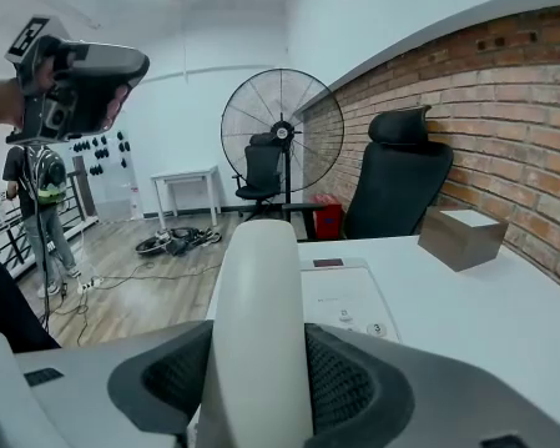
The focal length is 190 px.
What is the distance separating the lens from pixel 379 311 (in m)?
0.186

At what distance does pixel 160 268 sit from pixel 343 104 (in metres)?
2.155

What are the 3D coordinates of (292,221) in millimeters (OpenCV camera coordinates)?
(168, -35, 2546)

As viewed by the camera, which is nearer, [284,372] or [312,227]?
[284,372]

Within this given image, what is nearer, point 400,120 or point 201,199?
point 400,120

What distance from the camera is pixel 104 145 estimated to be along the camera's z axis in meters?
2.335

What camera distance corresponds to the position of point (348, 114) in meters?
1.328

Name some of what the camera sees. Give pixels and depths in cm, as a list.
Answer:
- handset (256, 379): 6.8 cm

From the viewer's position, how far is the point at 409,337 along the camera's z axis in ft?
0.671

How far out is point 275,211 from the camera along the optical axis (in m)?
2.863

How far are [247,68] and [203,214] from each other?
7.579 ft

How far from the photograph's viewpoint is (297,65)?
6.411 feet

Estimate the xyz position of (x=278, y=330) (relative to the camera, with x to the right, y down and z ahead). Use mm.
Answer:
(0, 52, 85)

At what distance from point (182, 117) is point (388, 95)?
8.704ft

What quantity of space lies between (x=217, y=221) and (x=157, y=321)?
1759 mm

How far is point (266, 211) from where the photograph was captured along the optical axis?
282.0 cm

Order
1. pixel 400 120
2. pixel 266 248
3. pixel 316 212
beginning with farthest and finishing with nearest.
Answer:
pixel 316 212 → pixel 400 120 → pixel 266 248

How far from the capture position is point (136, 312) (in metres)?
1.053
